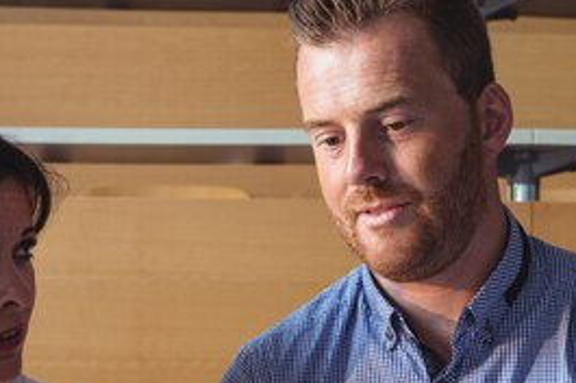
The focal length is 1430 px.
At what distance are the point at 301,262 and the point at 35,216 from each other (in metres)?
1.09

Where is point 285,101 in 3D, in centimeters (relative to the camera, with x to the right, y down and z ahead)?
(0, -16, 261)

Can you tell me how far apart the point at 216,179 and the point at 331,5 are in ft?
6.98

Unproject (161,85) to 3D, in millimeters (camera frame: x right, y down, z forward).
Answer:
(-220, -185, 2565)

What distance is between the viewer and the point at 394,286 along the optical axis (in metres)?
0.84

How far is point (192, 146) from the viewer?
2.11 m

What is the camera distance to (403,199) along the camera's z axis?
790mm

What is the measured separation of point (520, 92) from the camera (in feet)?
8.36

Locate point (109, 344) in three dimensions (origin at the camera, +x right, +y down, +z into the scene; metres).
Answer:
(-0.24, 0.20, 1.93)

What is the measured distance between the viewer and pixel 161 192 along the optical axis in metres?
2.33

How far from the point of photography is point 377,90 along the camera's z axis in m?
0.79

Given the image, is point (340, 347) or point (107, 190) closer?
point (340, 347)

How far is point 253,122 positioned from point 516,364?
1.80 m

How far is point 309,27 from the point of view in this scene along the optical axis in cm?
82

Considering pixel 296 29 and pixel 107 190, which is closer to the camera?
pixel 296 29

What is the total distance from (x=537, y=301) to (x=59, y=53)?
1.84m

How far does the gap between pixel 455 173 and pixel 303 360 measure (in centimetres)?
14

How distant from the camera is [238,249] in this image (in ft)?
6.47

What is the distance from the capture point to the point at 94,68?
101 inches

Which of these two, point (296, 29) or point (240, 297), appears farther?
point (240, 297)

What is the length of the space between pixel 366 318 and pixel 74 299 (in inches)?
45.4
